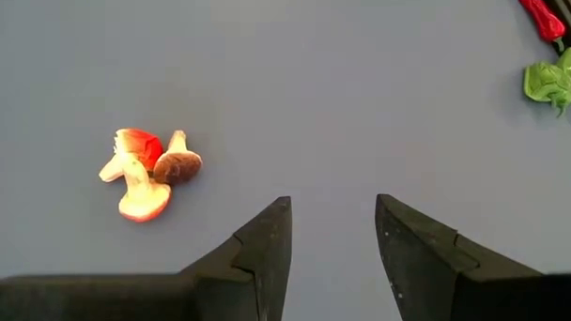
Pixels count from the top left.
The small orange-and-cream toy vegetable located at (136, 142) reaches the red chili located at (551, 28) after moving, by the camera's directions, 31.4 cm right, 10.4 cm up and 8.8 cm forward.
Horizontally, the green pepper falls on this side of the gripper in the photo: right
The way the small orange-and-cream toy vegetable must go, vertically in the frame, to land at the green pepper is up.
